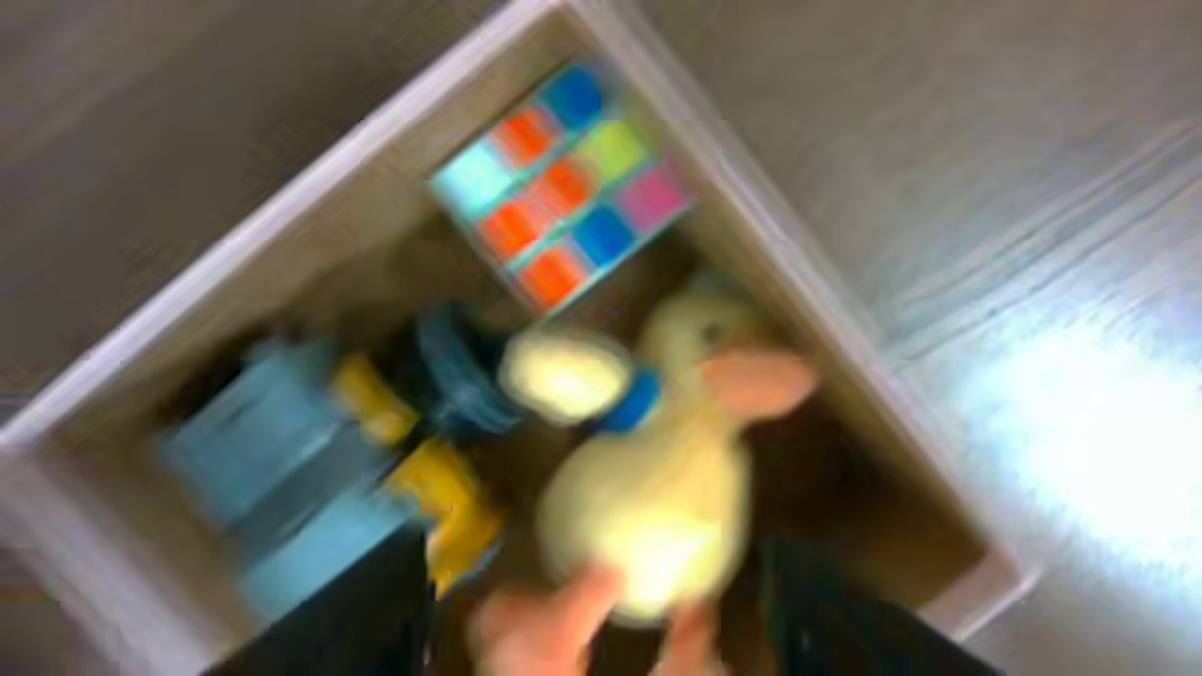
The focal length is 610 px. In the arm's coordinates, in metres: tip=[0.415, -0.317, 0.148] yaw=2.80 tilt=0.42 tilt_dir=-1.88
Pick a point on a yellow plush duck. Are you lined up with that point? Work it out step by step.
Yellow plush duck: at (656, 468)
Going straight down, the gripper lands at: (604, 434)
Error right in the image ≈ 0.016 m
Error up in the image ≈ -0.008 m
Image right, in the arm's axes = (cos(yaw), sin(yaw)) = (cos(2.80), sin(2.80)) = (-0.942, 0.335)
Image up, in the arm's axes = (-sin(yaw), cos(yaw)) = (-0.335, -0.942)
Move = error right · image right + error up · image up = 0.016 · (-0.942, 0.335) + (-0.008) · (-0.335, -0.942) = (-0.012, 0.013) m
New position = tip + move = (0.415, -0.317) + (-0.012, 0.013) = (0.403, -0.304) m
Length of the move = √((-0.012)² + 0.013²) = 0.018 m
Lined up (within 0.02 m)? 0.018 < 0.02, so yes
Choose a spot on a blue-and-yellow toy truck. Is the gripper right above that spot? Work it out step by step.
Blue-and-yellow toy truck: at (308, 477)
Going straight down, the gripper lands at: (604, 434)
Error right in the image ≈ -0.087 m
Error up in the image ≈ -0.012 m
Image right, in the arm's axes = (cos(yaw), sin(yaw)) = (cos(2.80), sin(2.80)) = (-0.942, 0.335)
Image up, in the arm's axes = (-sin(yaw), cos(yaw)) = (-0.335, -0.942)
Move = error right · image right + error up · image up = -0.087 · (-0.942, 0.335) + (-0.012) · (-0.335, -0.942) = (0.086, -0.018) m
New position = tip + move = (0.415, -0.317) + (0.086, -0.018) = (0.501, -0.335) m
Length of the move = √(0.086² + (-0.018)²) = 0.088 m
Lined up (within 0.02 m)? 0.088 ≥ 0.02, so no
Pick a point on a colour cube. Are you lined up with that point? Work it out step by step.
Colour cube: at (560, 179)
Going straight down, the gripper lands at: (604, 434)
Error right in the image ≈ -0.015 m
Error up in the image ≈ 0.078 m
Image right, in the arm's axes = (cos(yaw), sin(yaw)) = (cos(2.80), sin(2.80)) = (-0.942, 0.335)
Image up, in the arm's axes = (-sin(yaw), cos(yaw)) = (-0.335, -0.942)
Move = error right · image right + error up · image up = -0.015 · (-0.942, 0.335) + 0.078 · (-0.335, -0.942) = (-0.012, -0.079) m
New position = tip + move = (0.415, -0.317) + (-0.012, -0.079) = (0.403, -0.396) m
Length of the move = √((-0.012)² + (-0.079)²) = 0.080 m
Lined up (within 0.02 m)? 0.080 ≥ 0.02, so no
